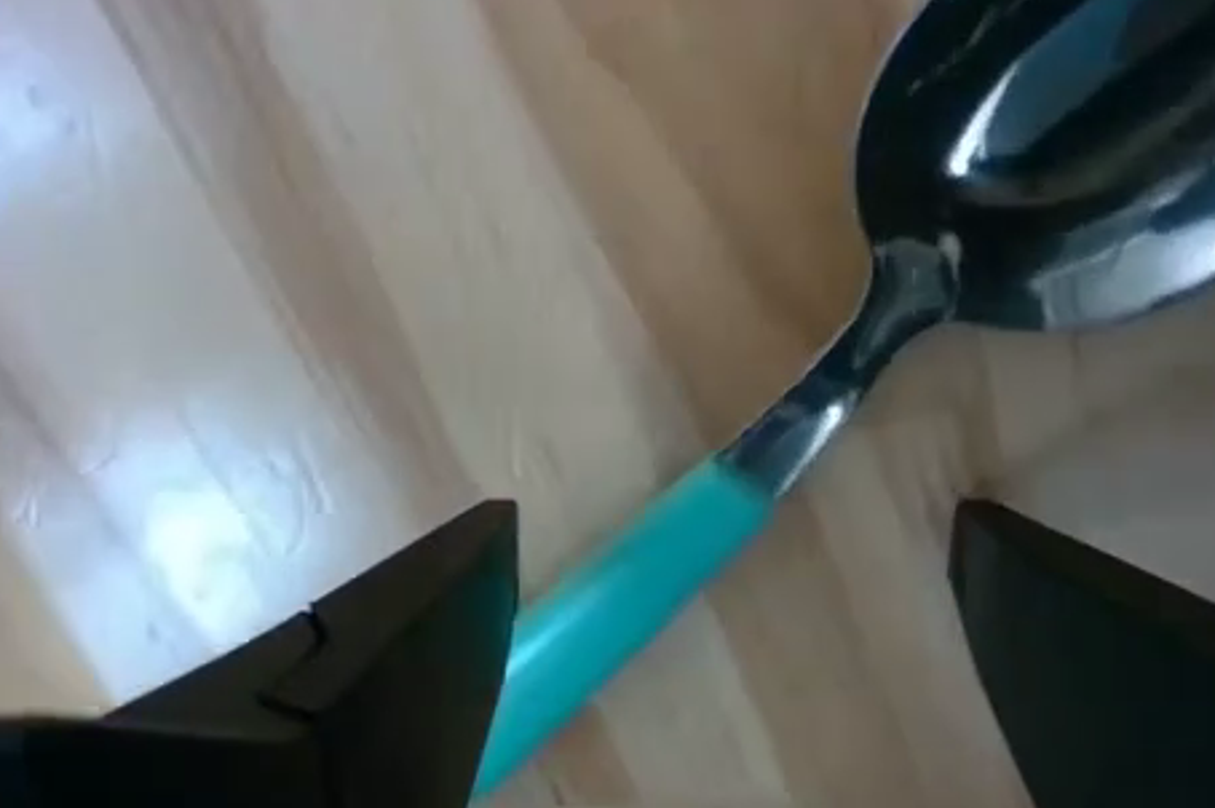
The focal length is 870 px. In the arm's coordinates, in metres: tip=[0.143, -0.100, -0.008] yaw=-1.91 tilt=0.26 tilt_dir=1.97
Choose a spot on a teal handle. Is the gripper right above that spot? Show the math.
Teal handle: pixel (611, 606)
Going straight down, the gripper lands at: (743, 534)
Gap right in the image ≈ -0.016 m
Gap up in the image ≈ -0.009 m
Image right, in the arm's axes = (cos(yaw), sin(yaw)) = (cos(-1.91), sin(-1.91)) = (-0.333, -0.943)
Image up, in the arm's axes = (-sin(yaw), cos(yaw)) = (0.943, -0.333)
Move = gap right · image right + gap up · image up = -0.016 · (-0.333, -0.943) + (-0.009) · (0.943, -0.333) = (-0.003, 0.018) m
Goal = tip + move = (0.143, -0.100) + (-0.003, 0.018) = (0.140, -0.082) m
Distance to move = √((-0.003)² + 0.018²) = 0.018 m
Lined up (within 0.02 m)? 0.018 < 0.02, so yes
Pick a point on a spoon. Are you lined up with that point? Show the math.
Spoon: pixel (1181, 54)
Going straight down, the gripper lands at: (743, 534)
Gap right in the image ≈ 0.035 m
Gap up in the image ≈ 0.059 m
Image right, in the arm's axes = (cos(yaw), sin(yaw)) = (cos(-1.91), sin(-1.91)) = (-0.333, -0.943)
Image up, in the arm's axes = (-sin(yaw), cos(yaw)) = (0.943, -0.333)
Move = gap right · image right + gap up · image up = 0.035 · (-0.333, -0.943) + 0.059 · (0.943, -0.333) = (0.044, -0.053) m
Goal = tip + move = (0.143, -0.100) + (0.044, -0.053) = (0.187, -0.153) m
Distance to move = √(0.044² + (-0.053)²) = 0.069 m
Lined up (within 0.02 m)? 0.069 ≥ 0.02, so no
